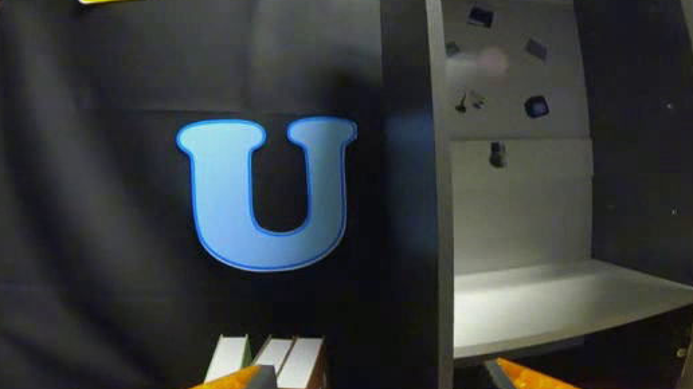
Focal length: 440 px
the spot at pixel column 304, row 132 observed depth (millimeters)	792
distance camera to the spot at pixel column 422, row 259 (millimeters)	446
estimated 3D distance, the spot at pixel column 304, row 132 to the spot at pixel column 418, row 236 (millimeters)	407
the spot at pixel column 200, row 368 distance from lens (millimeters)	749
